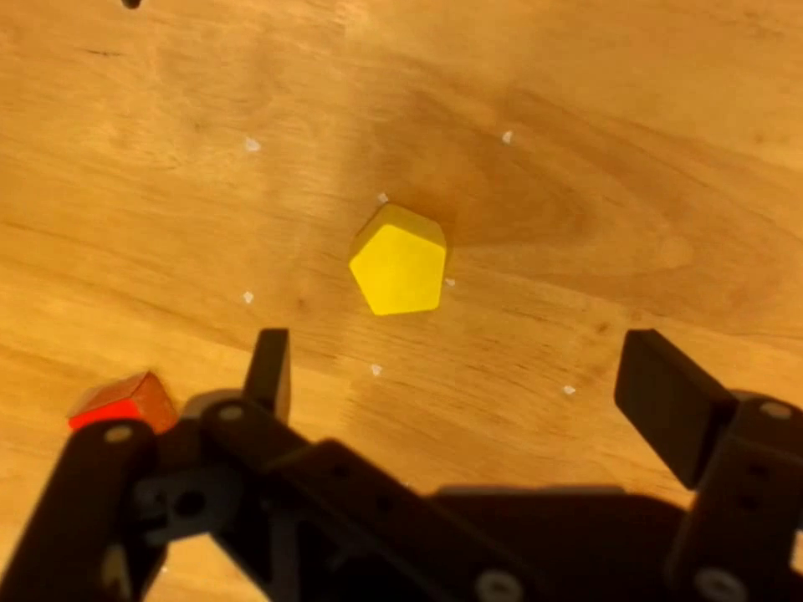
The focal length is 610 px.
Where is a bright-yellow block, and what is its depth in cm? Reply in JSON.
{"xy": [398, 249], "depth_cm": 23.6}
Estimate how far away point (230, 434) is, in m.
0.107
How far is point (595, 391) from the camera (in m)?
0.294
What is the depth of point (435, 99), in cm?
25.4
